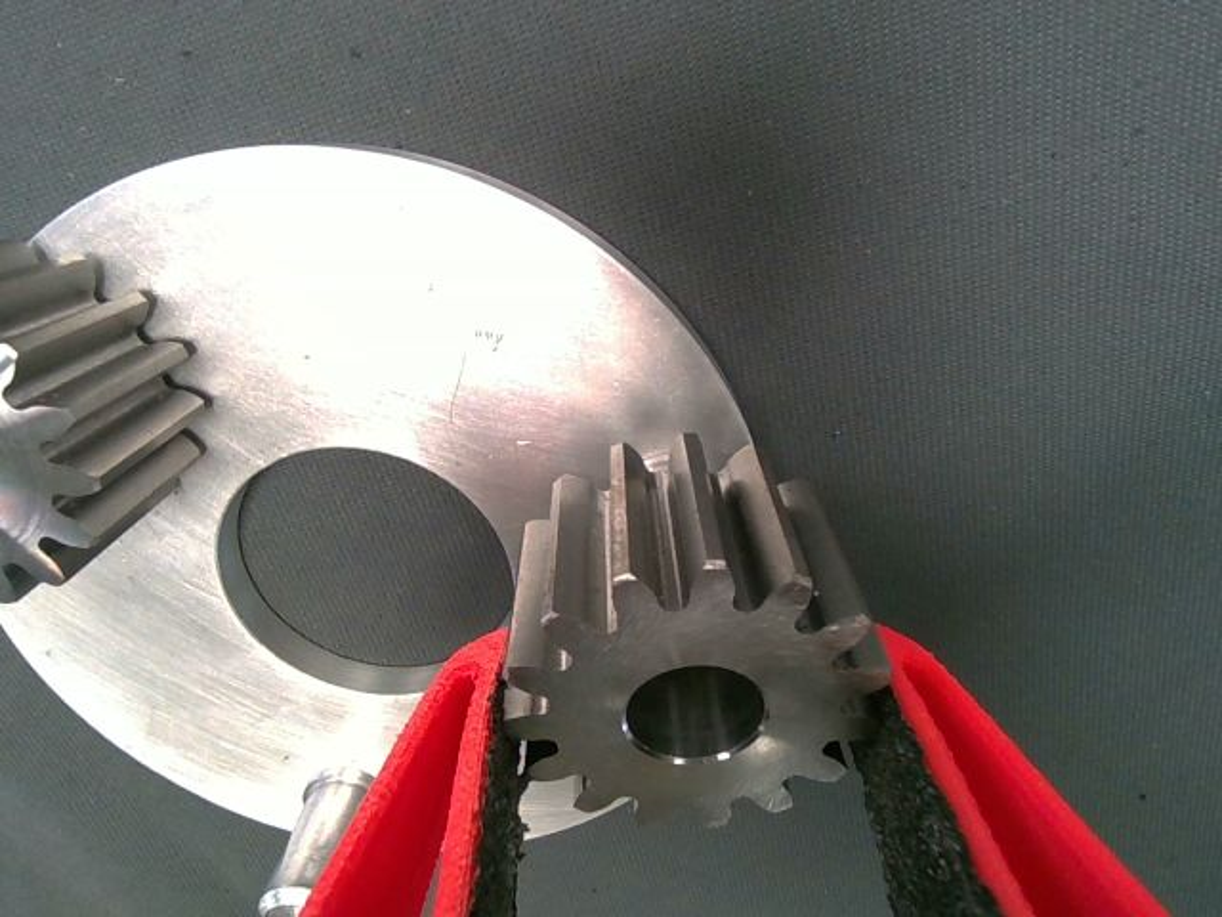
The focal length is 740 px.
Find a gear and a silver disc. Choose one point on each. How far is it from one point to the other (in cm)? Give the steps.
Gear: at (697, 658), depth ≈ 7.6 cm
Silver disc: at (379, 300), depth ≈ 10.5 cm
Offset across the image ≈ 6.1 cm
Depth offset = 10.5 − 7.6 = 2.9 cm
Total distance = √(offset across the image² + depth offset²) = √(6.1² + 2.9²) = 6.8 cm
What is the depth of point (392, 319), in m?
0.106
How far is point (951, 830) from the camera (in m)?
0.066
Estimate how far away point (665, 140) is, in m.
0.100
